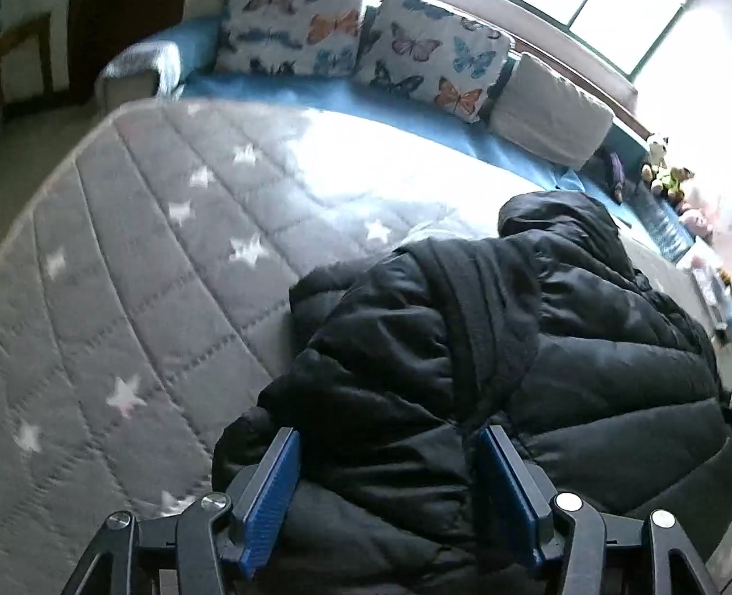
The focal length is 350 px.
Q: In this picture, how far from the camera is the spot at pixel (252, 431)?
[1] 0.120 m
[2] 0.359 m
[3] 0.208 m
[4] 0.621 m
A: 1
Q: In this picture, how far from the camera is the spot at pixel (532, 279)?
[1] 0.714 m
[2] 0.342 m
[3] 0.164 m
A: 3
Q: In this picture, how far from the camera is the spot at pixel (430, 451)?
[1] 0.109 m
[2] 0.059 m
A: 1
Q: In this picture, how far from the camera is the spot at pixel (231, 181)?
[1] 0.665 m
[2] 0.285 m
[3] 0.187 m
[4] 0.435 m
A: 2
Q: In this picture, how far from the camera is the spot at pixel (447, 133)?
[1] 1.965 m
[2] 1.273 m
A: 2
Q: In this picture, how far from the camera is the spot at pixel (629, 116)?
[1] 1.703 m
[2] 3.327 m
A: 1
